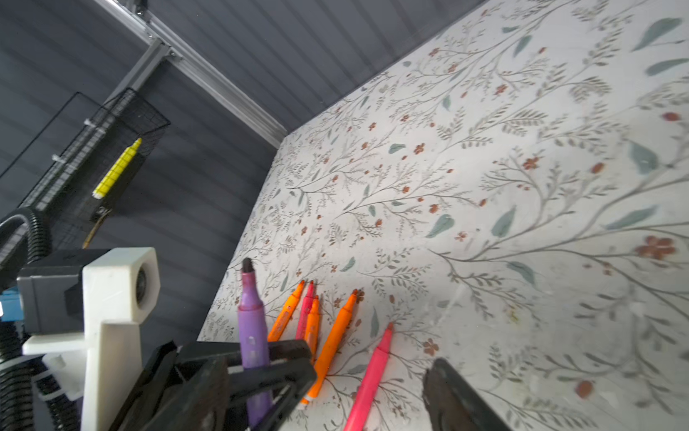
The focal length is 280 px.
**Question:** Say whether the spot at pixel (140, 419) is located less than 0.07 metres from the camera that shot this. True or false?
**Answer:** false

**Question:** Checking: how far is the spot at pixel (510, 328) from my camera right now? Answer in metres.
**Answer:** That's 0.218 metres.

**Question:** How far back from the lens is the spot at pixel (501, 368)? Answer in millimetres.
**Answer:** 210 millimetres, roughly.

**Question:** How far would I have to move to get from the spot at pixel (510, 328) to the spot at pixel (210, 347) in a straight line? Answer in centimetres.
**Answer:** Looks like 21.5 centimetres.

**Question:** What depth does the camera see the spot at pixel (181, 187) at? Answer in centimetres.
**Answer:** Roughly 67.2 centimetres from the viewpoint.

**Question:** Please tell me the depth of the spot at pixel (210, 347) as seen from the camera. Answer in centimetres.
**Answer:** That's 17.8 centimetres.

